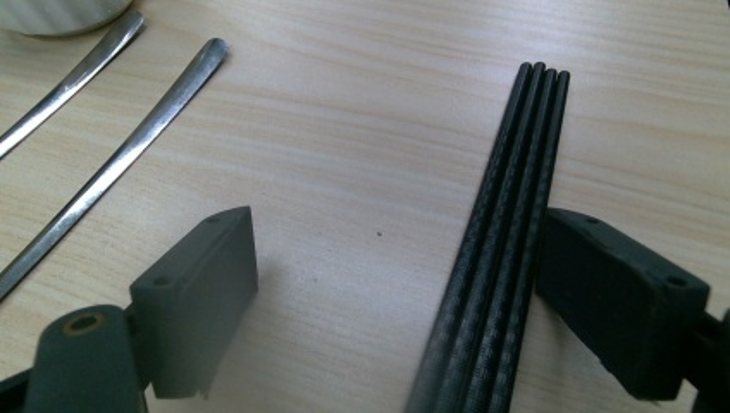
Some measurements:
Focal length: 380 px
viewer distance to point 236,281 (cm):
8
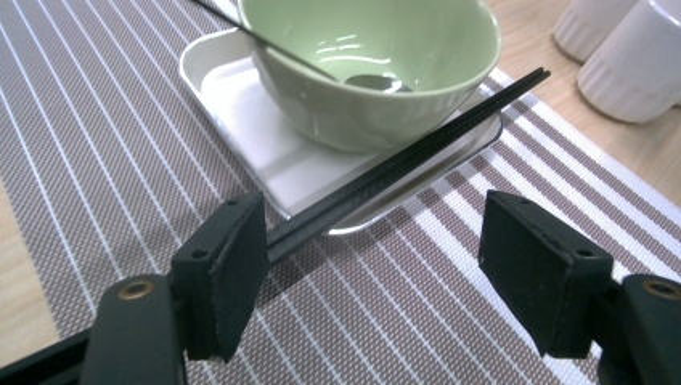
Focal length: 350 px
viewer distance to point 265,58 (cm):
14
